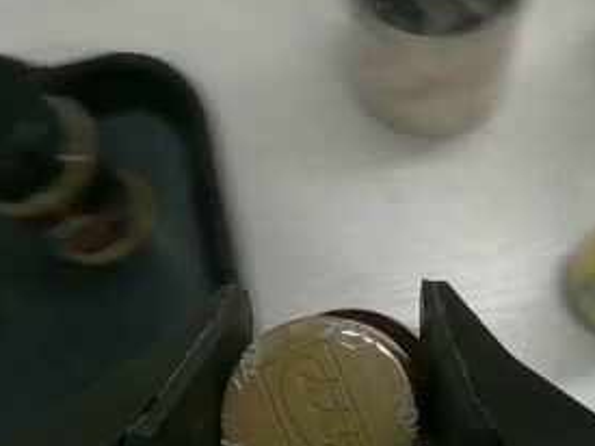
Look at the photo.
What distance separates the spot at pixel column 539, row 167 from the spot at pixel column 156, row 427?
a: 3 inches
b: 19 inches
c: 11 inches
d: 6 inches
c

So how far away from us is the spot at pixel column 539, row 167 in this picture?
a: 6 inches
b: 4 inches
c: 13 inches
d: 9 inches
c

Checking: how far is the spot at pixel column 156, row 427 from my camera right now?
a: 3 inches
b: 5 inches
a

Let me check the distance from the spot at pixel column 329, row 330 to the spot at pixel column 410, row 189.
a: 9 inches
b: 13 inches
a

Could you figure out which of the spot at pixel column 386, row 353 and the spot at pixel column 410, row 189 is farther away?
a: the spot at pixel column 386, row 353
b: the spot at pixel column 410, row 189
b

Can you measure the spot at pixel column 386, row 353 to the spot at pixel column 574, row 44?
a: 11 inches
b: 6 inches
a

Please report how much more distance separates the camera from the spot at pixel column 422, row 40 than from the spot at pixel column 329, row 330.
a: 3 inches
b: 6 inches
b

